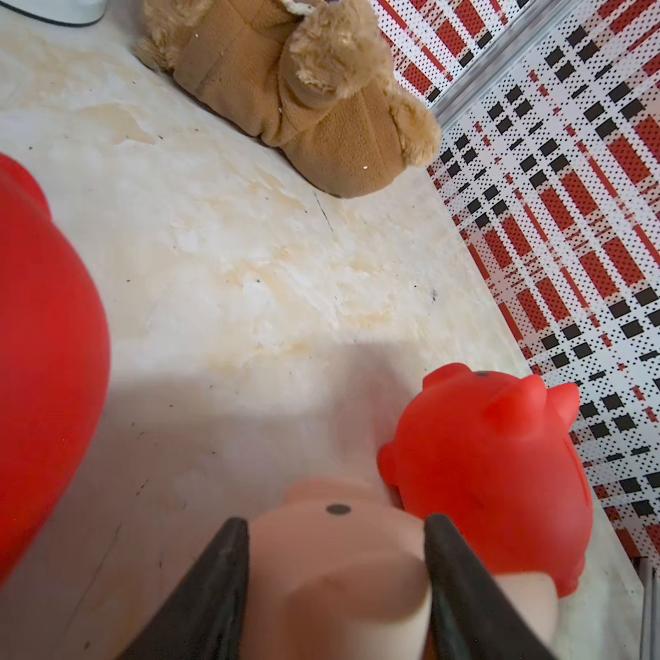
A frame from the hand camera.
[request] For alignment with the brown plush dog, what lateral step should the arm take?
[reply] Left by 30 millimetres.
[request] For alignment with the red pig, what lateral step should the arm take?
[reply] Right by 76 millimetres.
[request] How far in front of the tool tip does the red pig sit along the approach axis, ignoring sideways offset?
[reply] About 80 millimetres.
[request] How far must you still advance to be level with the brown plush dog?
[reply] About 220 millimetres.
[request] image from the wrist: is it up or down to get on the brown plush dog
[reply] Up.
